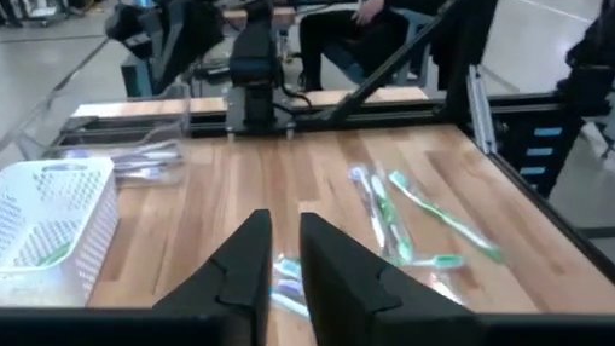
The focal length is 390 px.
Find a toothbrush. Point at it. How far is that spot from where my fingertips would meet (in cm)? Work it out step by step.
Where the fingertips would meet: pixel (287, 236), depth ≈ 11.0 cm
Toothbrush: pixel (479, 241), depth ≈ 46.3 cm
Ahead = object depth − fingertip depth = 46.3 − 11.0 = 35.3 cm
Right of the fingertips ≈ 26.1 cm
Down from the fingertips ≈ 6.8 cm
Straight-line distance = √(ahead² + right² + down²) = √(35.3² + 26.1² + 6.8²) = 44.4 cm
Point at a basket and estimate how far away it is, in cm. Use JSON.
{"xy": [16, 255], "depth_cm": 48.7}
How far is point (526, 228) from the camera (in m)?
0.484
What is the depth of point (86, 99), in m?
3.080
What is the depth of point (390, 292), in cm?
6.4
